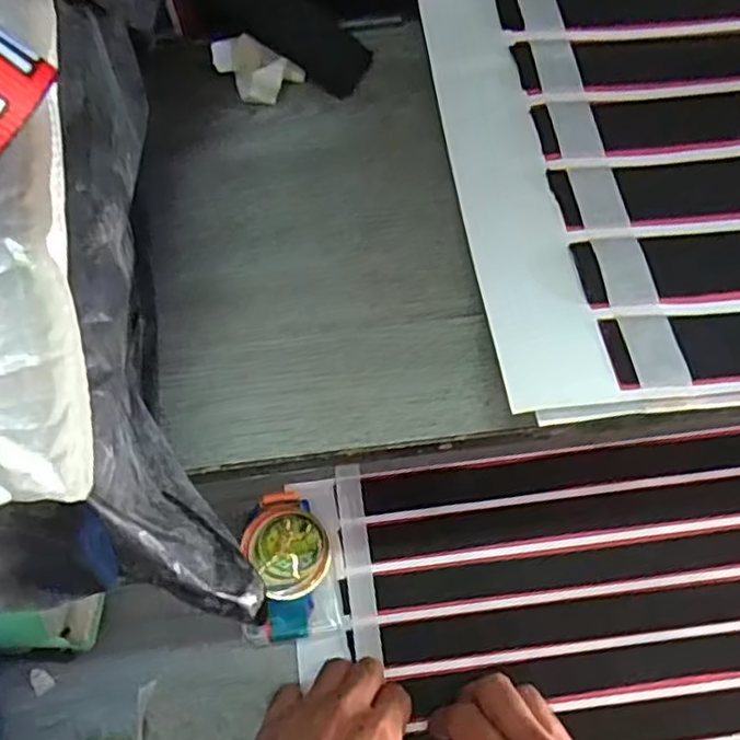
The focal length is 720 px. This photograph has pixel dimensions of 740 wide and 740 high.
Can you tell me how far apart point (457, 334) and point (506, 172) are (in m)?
0.070

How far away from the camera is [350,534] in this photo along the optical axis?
0.524 metres

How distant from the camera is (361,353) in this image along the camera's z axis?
0.885 feet

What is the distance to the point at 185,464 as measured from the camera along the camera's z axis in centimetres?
24.9

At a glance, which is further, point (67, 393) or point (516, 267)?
point (516, 267)

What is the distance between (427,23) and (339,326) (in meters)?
0.148

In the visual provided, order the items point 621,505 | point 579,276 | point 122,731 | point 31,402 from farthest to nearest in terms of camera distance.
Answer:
point 621,505 → point 122,731 → point 579,276 → point 31,402

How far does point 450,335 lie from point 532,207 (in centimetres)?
5.9

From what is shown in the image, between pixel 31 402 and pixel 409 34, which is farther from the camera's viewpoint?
pixel 409 34

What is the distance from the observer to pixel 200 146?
0.312 metres

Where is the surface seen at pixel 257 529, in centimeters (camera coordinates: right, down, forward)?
(-8.0, 11.4, 51.2)

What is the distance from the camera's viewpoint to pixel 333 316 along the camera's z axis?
27.6cm

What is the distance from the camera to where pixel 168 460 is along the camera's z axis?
239 mm

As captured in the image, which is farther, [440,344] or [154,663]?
[154,663]

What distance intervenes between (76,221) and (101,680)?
40.0 centimetres

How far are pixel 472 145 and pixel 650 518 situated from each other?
1.347ft

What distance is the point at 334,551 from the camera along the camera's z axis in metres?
0.519

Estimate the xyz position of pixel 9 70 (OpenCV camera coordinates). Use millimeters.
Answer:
(-74, -61, 147)

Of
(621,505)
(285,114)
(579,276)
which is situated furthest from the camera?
(621,505)

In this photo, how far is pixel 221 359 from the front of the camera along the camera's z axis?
0.885 feet

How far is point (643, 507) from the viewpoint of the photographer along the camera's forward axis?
23.23 inches

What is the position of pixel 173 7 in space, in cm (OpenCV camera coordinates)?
(-8.8, -16.2, 31.9)

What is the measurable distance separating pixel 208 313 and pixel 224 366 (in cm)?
2.3
